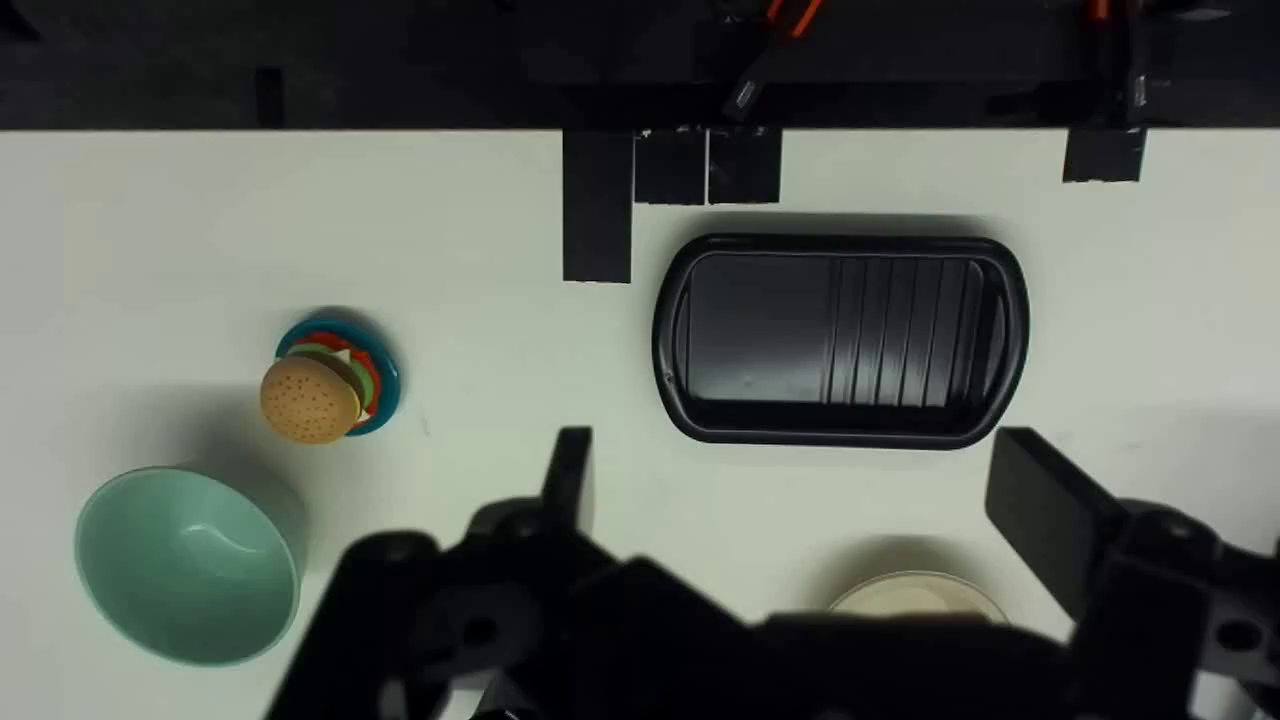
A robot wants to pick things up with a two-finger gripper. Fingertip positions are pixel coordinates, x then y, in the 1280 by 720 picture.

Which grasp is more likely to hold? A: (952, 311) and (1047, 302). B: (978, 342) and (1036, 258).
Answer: A

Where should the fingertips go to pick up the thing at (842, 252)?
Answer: [[823, 448], [828, 393]]

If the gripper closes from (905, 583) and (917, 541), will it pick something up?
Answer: Yes

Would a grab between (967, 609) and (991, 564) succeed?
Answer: No

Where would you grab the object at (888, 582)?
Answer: [[915, 598], [962, 536]]

